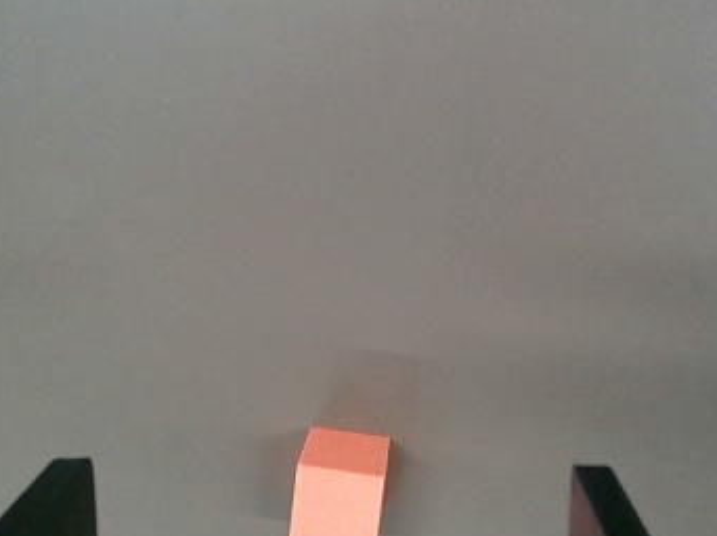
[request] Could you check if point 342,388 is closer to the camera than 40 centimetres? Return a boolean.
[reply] false
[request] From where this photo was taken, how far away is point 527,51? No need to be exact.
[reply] 53 centimetres
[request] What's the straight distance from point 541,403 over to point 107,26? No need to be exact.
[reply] 41 centimetres
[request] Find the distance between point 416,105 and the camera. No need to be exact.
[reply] 55 centimetres
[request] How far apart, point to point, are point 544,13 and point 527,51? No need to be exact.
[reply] 3 centimetres
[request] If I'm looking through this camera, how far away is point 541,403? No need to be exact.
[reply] 60 centimetres
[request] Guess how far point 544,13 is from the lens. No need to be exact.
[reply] 52 centimetres
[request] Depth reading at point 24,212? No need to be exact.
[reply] 60 centimetres
